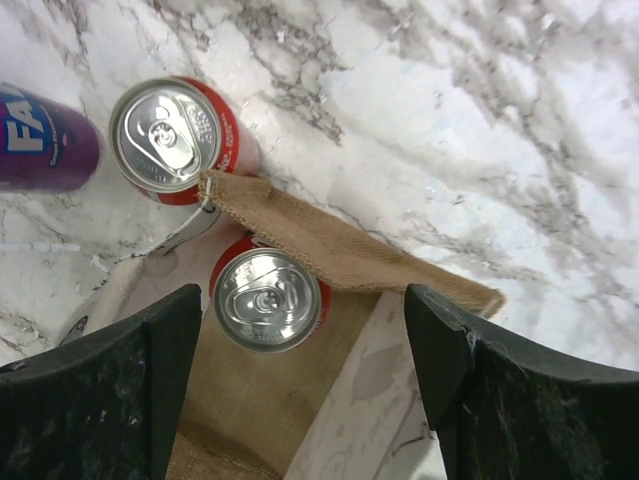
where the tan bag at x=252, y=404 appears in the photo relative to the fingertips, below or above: below
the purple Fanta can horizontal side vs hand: left
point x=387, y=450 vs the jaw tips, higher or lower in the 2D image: lower
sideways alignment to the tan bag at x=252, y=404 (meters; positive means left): +0.049
